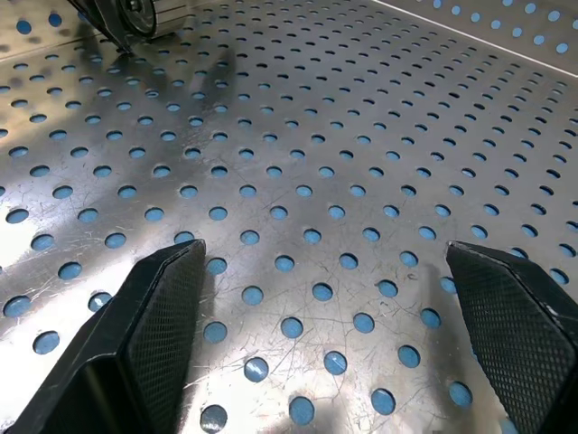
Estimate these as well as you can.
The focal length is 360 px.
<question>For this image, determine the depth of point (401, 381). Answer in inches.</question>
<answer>Roughly 3.8 in.</answer>
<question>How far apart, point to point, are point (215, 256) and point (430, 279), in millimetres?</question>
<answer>approx 72 mm</answer>
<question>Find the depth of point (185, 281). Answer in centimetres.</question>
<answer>Roughly 8.3 cm from the viewpoint.</answer>
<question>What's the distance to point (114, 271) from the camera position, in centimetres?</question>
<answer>It's 10.6 cm away.</answer>
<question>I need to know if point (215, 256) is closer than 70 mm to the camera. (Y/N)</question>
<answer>N.</answer>
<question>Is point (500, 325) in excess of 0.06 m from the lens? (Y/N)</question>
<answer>Y.</answer>
